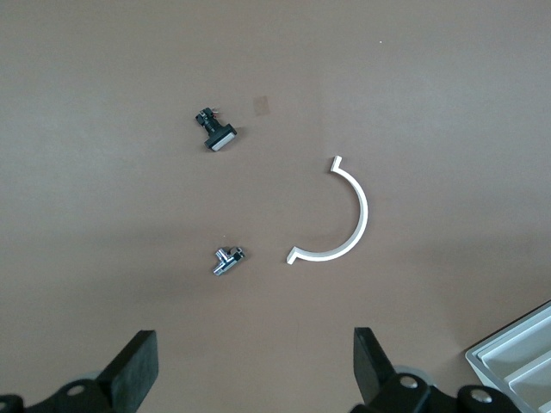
Prompt: In three-dimensional space, how far apart are the spot at (358,71) and the spot at (255,185)? Report lengths in mm.
Response: 246 mm

Prompt: camera to the spot at (358,71) distance pls
Report lengths in mm.
Response: 530 mm

Prompt: Estimate depth: the spot at (408,19). Report lengths in mm.
Response: 520 mm

